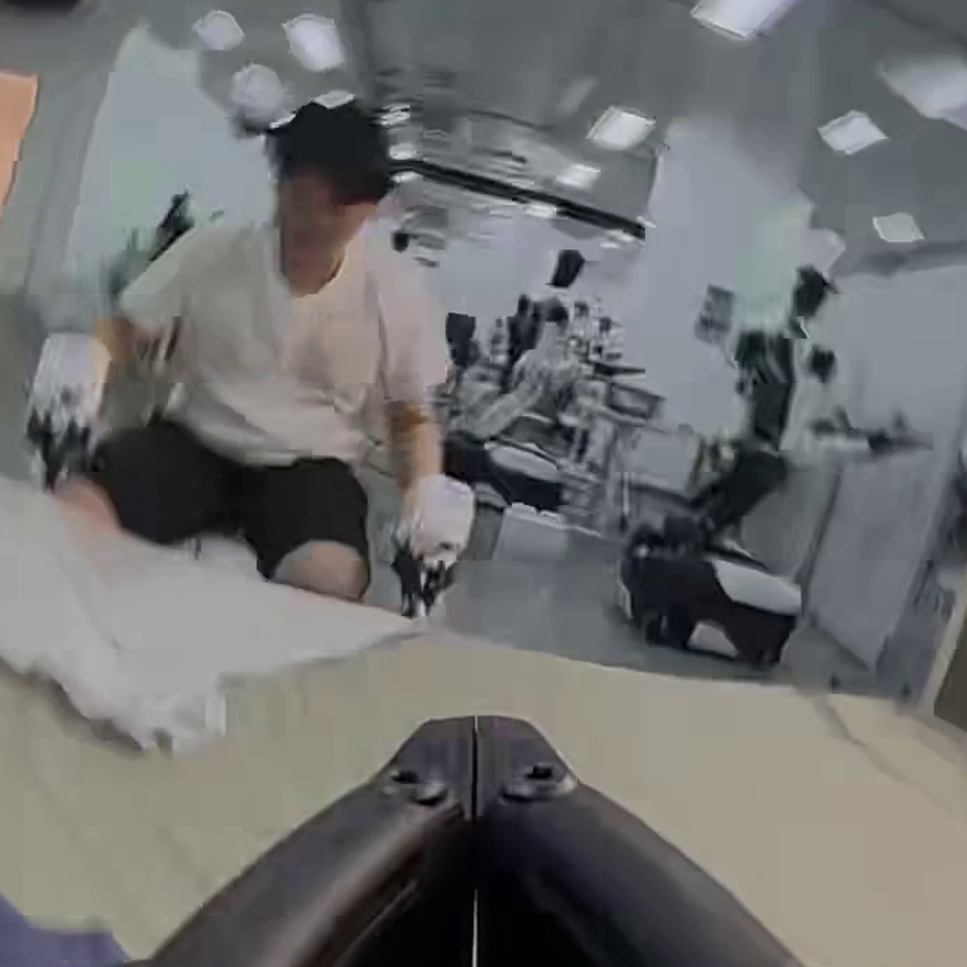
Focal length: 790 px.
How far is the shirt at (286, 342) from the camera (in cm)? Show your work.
Real size ~ 50.9 cm
Opposite edges: (174, 346), (441, 337)
Size in the image = sqrt((441 - 174)**2 + (346 - 337)**2) = 267 px
Distance = focal length * real size / size in the image = 790 * 50.9 / 267 = 150.6 cm
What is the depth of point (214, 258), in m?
1.429
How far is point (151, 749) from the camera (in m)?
0.627
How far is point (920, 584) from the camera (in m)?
2.780
